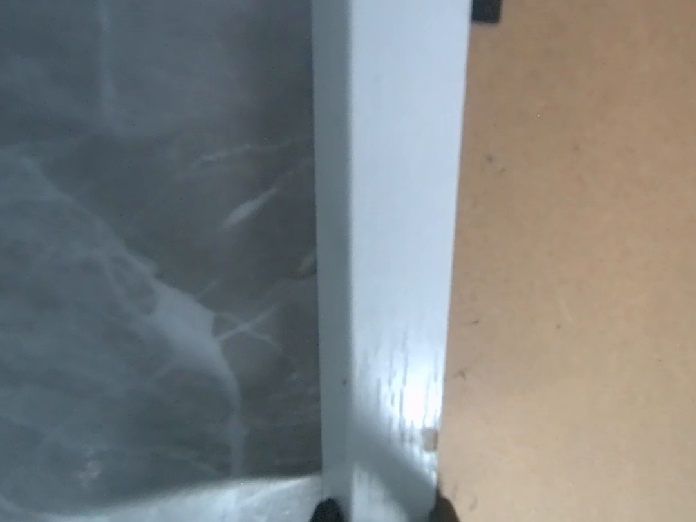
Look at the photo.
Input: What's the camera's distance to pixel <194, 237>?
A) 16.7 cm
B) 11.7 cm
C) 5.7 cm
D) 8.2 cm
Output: D
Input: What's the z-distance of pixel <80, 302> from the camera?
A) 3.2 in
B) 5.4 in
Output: A
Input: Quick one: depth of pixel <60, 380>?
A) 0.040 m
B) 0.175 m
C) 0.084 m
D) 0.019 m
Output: C
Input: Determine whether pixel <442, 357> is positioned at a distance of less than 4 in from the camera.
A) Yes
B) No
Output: A
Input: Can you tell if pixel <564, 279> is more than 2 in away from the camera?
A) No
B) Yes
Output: B
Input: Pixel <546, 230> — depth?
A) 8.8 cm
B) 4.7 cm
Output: A
